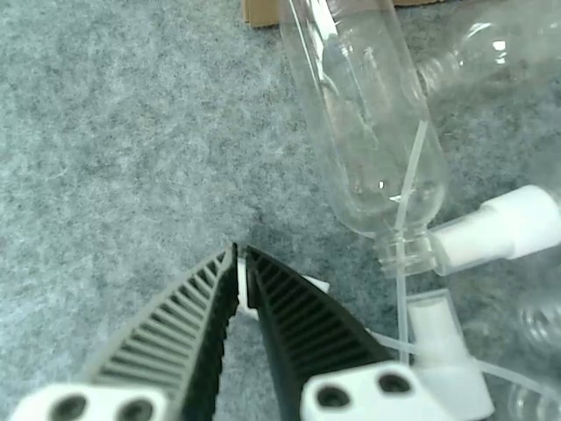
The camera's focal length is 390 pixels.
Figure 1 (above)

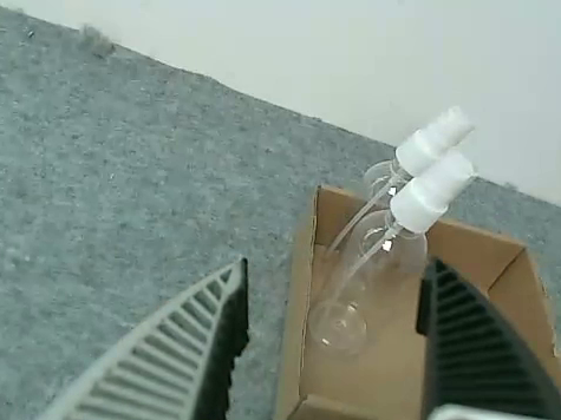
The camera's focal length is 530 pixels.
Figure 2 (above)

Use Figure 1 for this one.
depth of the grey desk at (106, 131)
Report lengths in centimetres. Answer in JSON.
{"value_cm": 17.1}
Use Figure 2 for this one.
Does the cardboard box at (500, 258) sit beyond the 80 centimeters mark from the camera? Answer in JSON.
{"value": false}
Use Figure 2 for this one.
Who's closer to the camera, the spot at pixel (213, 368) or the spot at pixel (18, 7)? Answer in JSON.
{"value": "spot at pixel (213, 368)"}
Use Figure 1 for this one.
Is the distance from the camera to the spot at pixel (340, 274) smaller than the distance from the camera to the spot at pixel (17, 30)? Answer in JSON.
{"value": true}
